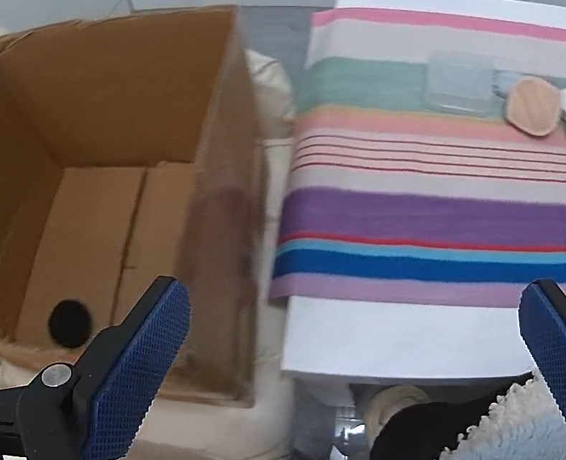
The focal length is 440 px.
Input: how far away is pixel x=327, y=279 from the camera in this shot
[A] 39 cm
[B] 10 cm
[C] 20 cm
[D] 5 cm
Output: [A] 39 cm
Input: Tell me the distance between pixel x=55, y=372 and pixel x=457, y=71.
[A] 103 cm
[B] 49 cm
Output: [B] 49 cm
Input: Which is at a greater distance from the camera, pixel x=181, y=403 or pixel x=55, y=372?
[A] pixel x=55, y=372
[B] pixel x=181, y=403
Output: [B] pixel x=181, y=403
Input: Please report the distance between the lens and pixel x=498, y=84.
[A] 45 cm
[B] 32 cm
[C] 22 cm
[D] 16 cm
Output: [A] 45 cm
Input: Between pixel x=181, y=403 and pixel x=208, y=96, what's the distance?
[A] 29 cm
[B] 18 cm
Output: [A] 29 cm
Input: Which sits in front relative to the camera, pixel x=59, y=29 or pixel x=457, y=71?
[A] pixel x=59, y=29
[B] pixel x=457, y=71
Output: [A] pixel x=59, y=29
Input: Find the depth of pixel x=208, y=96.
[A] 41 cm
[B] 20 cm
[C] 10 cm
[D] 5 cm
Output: [A] 41 cm
